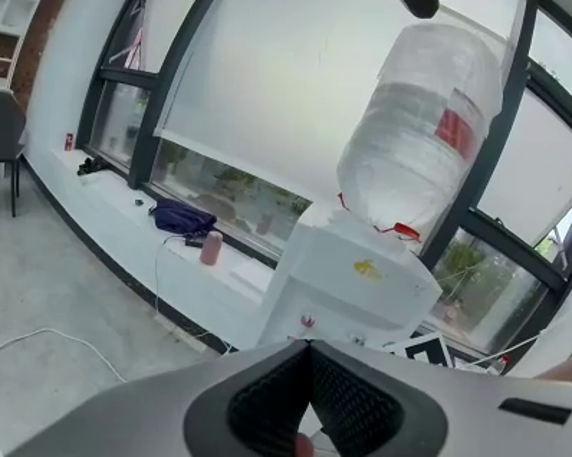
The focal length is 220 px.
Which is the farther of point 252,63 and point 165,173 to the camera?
point 165,173

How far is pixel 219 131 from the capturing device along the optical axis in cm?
110.5

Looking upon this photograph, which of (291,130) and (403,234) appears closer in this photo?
(403,234)

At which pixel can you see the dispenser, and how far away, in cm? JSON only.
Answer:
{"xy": [352, 283], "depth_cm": 35.0}

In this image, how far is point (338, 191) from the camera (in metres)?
0.981

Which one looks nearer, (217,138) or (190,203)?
(217,138)

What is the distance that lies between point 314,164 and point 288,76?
1.506 feet

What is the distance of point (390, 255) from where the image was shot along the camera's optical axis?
34.7 centimetres

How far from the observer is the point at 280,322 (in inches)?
16.55

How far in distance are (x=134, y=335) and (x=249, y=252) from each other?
0.679 m

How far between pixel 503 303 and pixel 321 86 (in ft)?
5.492

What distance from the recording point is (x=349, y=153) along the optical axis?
385 mm

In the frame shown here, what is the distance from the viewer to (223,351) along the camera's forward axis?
0.918 metres

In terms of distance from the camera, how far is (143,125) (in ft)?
3.690

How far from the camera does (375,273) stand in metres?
0.336

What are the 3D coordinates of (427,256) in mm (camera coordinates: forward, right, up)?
(812, 609, -121)

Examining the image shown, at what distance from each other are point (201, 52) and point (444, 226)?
157.6 cm

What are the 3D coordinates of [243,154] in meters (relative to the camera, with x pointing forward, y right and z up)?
(1.088, -0.222, 0.380)
